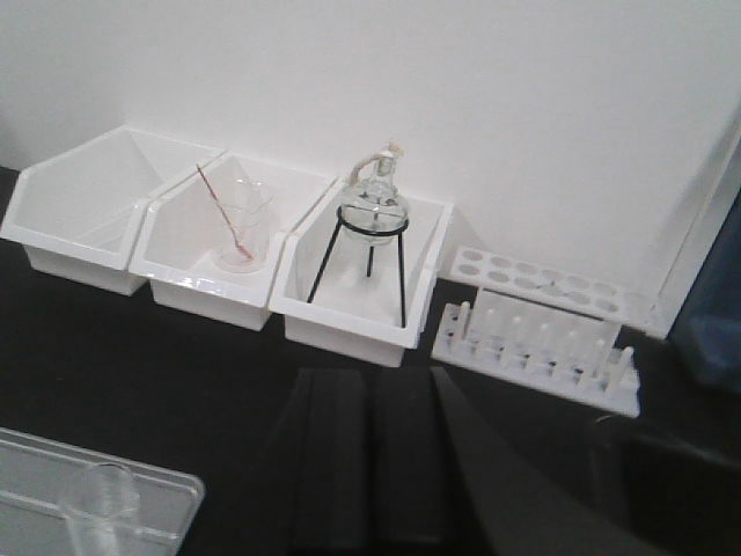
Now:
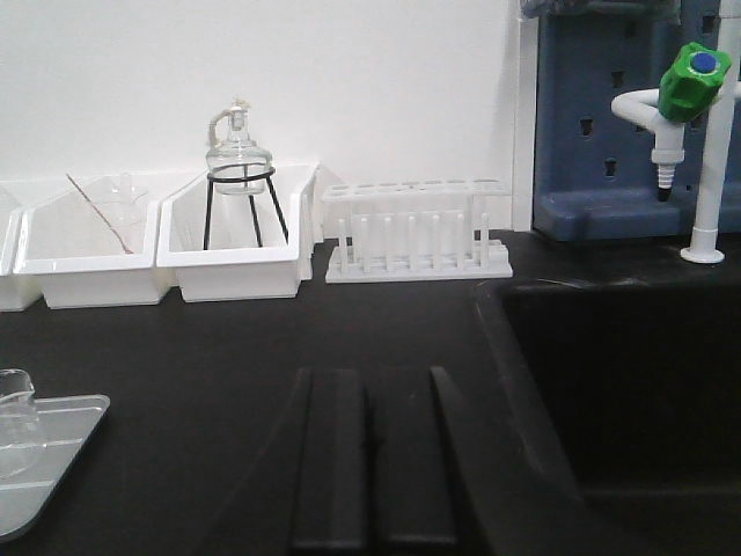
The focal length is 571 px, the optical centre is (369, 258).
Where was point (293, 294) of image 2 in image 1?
[395, 367]
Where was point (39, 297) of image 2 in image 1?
[146, 284]
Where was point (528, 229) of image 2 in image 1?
[663, 338]
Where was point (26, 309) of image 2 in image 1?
[132, 295]
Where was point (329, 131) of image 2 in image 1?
[477, 175]
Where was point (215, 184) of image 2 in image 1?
[343, 228]
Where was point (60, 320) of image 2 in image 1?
[164, 326]
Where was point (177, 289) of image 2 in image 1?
[280, 318]
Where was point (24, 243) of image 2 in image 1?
[145, 240]
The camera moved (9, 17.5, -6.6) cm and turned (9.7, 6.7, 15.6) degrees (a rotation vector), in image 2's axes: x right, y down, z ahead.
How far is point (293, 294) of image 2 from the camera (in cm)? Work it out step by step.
In image 1: (395, 367)
Lens distortion: small
Corrected for the turn = (395, 367) rotated by (-9.7, -6.7, -15.6) degrees = (372, 468)
Disparity in y = 468 - 294 = 174 px
Pixels from centre = 468 - 258 = 210 px
Depth = (focal length * move down - pixels from centre * move ahead) / disparity = (571 * 17.5 - 210 * (-6.6)) / 174 = (9992.5 - (-1386)) / 174 = 11378.5 / 174 = 65.4 cm
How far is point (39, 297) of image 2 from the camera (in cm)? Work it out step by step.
In image 1: (146, 284)
Lens distortion: small
Corrected for the turn = (146, 284) rotated by (-9.7, -6.7, -15.6) degrees = (87, 460)
Disparity in y = 460 - 297 = 163 px
Pixels from centre = 460 - 258 = 202 px
Depth = (focal length * move down - pixels from centre * move ahead) / disparity = (571 * 17.5 - 202 * (-6.6)) / 163 = (9992.5 - (-1333.2)) / 163 = 11325.7 / 163 = 69.5 cm
